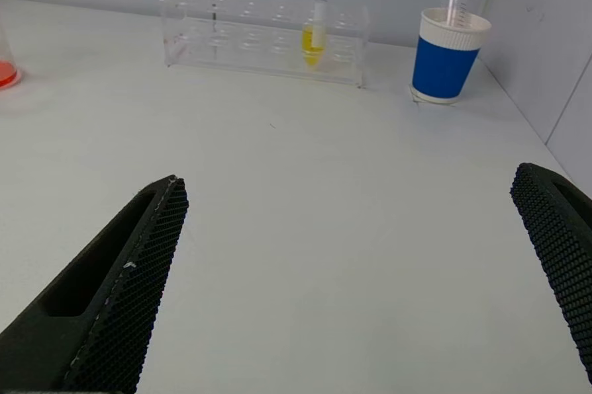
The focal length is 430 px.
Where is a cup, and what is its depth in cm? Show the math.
Pixel: (449, 43)
Endpoints: (438, 102), (455, 26)
Size in the image = sqrt((455 - 438)^2 + (102 - 26)^2) = 78 px
Physical size: about 8.7 cm
Distance from the camera = focal length * physical size / size in the image = 430 * 8.7 / 78 = 48.0 cm
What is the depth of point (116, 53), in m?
0.517
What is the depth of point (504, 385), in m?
0.236
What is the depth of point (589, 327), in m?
0.087
